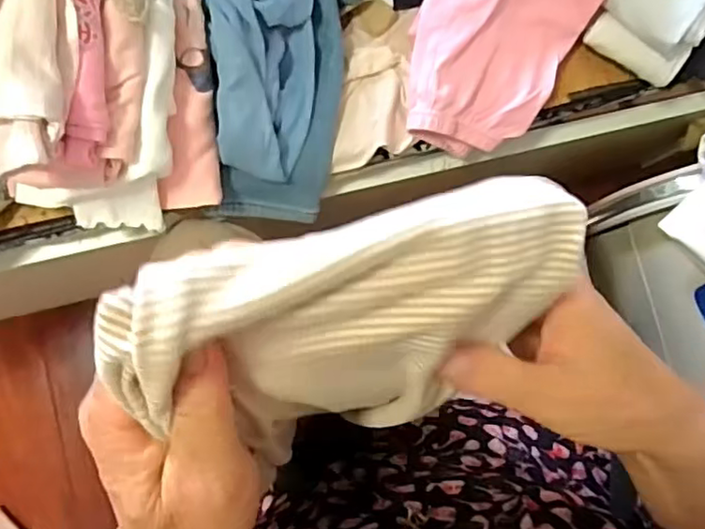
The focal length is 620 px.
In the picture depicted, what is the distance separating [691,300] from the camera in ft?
2.09

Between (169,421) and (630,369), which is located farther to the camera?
(630,369)

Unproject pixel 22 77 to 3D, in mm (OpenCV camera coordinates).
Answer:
(-238, -135, 471)

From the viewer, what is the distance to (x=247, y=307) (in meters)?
0.19

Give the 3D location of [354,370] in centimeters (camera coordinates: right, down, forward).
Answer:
(0.2, 4.4, 26.1)

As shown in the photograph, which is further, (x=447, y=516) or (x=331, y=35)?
(x=331, y=35)

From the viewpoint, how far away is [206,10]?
59.6cm

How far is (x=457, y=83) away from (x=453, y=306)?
45.5cm

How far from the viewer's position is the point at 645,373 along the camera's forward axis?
25.3 cm

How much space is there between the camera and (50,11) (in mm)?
482

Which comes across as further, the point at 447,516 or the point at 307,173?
the point at 307,173

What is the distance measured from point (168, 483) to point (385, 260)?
0.11 metres

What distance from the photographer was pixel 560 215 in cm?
21.8

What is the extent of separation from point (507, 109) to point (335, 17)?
0.20 meters

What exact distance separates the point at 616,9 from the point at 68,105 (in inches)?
20.75

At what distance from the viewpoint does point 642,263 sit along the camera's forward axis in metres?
0.70

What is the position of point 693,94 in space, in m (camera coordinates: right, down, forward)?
(0.413, -0.205, 0.739)

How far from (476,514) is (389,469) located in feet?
0.24

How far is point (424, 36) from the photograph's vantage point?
0.62m

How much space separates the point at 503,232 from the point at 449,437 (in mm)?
250

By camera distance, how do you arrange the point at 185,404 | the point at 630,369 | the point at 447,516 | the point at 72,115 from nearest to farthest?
the point at 185,404 → the point at 630,369 → the point at 447,516 → the point at 72,115

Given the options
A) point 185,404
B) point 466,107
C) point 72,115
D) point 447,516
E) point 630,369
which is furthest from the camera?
point 466,107

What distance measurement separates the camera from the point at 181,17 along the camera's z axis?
0.58 metres
